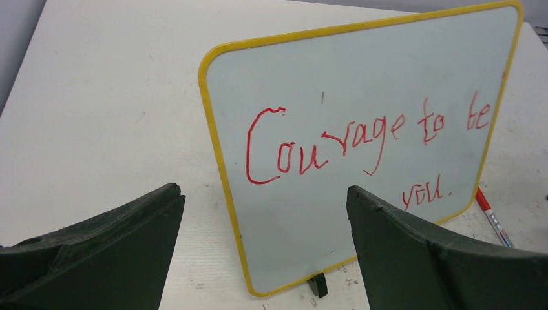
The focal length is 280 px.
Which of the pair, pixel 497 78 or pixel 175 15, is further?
pixel 175 15

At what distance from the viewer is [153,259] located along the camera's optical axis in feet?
0.37

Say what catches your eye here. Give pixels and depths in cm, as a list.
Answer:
- marker (492,217): 44.2 cm
- whiteboard (362,71): 25.0 cm

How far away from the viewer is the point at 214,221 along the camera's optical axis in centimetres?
38.0

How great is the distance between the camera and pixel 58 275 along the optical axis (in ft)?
0.21

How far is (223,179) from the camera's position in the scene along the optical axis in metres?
0.24

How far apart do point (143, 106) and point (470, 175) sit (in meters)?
0.49

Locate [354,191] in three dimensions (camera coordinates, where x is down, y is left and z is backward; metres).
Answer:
(0.016, -0.040, -0.136)

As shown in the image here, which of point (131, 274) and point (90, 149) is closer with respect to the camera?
point (131, 274)

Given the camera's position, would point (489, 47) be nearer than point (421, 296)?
No

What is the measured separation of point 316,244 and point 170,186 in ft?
0.74

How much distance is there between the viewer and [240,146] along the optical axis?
235 millimetres

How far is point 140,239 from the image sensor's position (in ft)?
0.34

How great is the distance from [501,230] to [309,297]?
0.33 meters

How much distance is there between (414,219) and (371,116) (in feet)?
0.65

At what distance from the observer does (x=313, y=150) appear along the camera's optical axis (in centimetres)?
26.5

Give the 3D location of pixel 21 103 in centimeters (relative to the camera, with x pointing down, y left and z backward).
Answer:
(-8.3, 37.7, -41.5)

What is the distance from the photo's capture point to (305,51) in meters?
0.22
